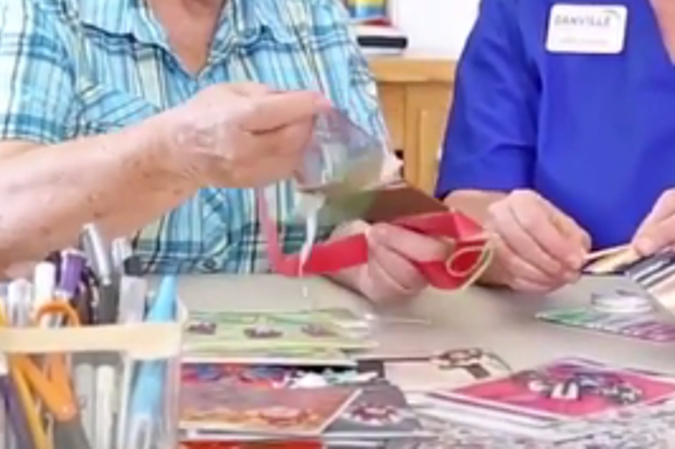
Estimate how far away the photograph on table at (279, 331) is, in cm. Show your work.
Opposite edges: (184, 329), (372, 329)
Actual size ≈ 13.6 cm
Size in pixels = 372 - 184 = 188 px
Focal length ≈ 1730 px
Distance = focal length * actual size / size in pixels = 1730 * 13.6 / 188 = 125.1 cm
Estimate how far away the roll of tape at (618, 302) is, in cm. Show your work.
Opposite edges: (590, 302), (651, 304)
Actual size ≈ 4.9 cm
Size in pixels = sqrt((651 - 590)^2 + (304 - 302)^2) = 61 px
Distance = focal length * actual size / size in pixels = 1730 * 4.9 / 61 = 139.0 cm
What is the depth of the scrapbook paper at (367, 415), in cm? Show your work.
Opposite edges: (323, 432), (422, 429)
Actual size ≈ 6.0 cm
Size in pixels = sqrt((422 - 323)^2 + (432 - 429)^2) = 99 px
Distance = focal length * actual size / size in pixels = 1730 * 6.0 / 99 = 104.8 cm
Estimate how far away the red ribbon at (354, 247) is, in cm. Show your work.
Opposite edges: (263, 232), (489, 254)
Actual size ≈ 18.4 cm
Size in pixels = sqrt((489 - 263)^2 + (254 - 232)^2) = 227 px
Distance = focal length * actual size / size in pixels = 1730 * 18.4 / 227 = 140.2 cm
